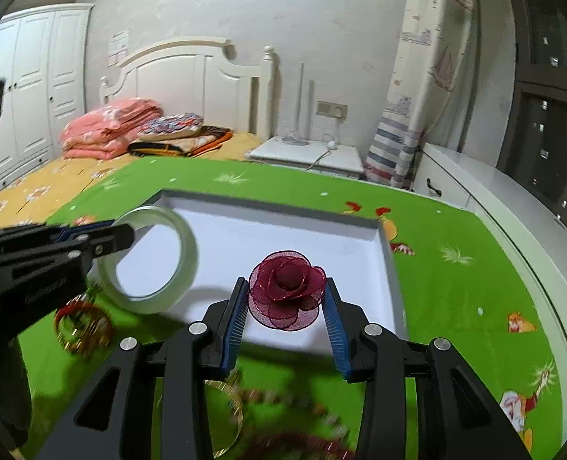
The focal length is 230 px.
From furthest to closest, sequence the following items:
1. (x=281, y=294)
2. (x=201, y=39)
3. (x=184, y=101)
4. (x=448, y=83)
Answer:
(x=184, y=101)
(x=201, y=39)
(x=448, y=83)
(x=281, y=294)

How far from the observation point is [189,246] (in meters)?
0.151

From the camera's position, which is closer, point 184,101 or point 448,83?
point 448,83

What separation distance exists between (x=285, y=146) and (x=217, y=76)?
0.653m

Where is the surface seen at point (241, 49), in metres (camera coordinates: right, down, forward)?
(-0.254, -1.084, 1.094)

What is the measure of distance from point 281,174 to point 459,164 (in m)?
0.520

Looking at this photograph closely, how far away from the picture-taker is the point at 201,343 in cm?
6.9

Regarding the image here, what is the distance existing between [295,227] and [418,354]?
0.228m

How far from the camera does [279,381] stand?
5.55 inches

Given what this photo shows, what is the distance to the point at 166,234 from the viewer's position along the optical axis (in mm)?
262

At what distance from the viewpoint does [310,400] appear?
129 mm

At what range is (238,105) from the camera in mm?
1270

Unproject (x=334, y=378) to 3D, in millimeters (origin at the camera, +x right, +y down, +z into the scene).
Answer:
(37, 108, 144)

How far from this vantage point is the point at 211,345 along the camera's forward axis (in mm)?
70

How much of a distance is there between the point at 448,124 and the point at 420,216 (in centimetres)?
64.1

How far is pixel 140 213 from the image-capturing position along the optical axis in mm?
149

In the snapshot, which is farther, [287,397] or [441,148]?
[441,148]

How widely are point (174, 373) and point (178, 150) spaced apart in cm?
108.6

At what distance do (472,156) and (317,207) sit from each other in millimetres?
868

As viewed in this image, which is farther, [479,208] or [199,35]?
[199,35]

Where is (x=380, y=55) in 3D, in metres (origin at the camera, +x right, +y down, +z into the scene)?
(0.540, -0.966, 0.953)

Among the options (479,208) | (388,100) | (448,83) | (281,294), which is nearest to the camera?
(281,294)

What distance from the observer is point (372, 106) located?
3.746 ft
